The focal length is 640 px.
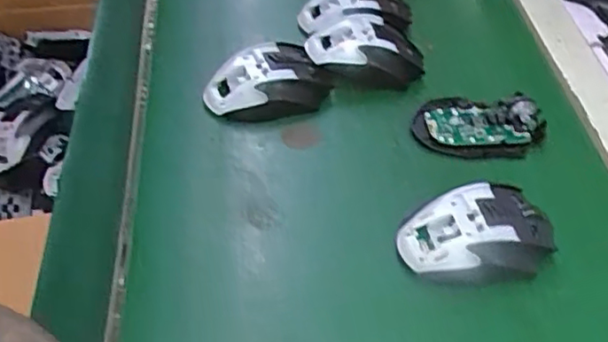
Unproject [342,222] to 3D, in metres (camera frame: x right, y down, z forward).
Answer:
(0.030, 0.040, 0.491)

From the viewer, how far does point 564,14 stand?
720mm

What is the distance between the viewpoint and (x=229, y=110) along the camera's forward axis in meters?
0.568

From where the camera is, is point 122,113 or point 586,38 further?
point 586,38

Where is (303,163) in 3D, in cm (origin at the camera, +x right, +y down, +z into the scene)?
(0.0, -0.6, 53.6)

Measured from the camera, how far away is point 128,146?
1.793 feet

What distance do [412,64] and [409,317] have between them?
26.3cm

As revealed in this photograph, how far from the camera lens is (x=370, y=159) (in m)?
0.540

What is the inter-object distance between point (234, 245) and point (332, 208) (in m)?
0.083

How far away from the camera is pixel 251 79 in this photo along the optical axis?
0.559 meters

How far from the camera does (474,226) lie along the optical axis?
460 millimetres

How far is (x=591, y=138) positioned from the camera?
57.0 cm

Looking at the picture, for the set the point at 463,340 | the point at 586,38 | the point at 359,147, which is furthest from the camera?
the point at 586,38

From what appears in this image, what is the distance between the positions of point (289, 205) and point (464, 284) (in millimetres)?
145

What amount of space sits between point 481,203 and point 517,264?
0.167 ft

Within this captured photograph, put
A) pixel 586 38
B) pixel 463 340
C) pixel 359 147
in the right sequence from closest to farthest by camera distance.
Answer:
pixel 463 340, pixel 359 147, pixel 586 38

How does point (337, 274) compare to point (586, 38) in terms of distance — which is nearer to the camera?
point (337, 274)

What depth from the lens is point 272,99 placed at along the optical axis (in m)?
0.559

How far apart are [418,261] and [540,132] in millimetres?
200

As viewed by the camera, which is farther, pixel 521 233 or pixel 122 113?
pixel 122 113

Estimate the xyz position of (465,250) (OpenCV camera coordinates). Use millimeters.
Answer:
(116, 57, 457)

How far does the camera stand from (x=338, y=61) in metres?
0.587

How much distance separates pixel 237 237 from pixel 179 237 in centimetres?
5.0
